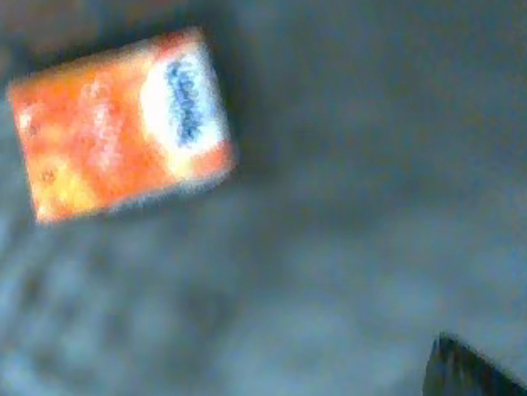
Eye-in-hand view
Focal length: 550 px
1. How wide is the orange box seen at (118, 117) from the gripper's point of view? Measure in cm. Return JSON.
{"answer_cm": 7.4}
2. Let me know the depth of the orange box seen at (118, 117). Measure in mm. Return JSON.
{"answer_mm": 197}
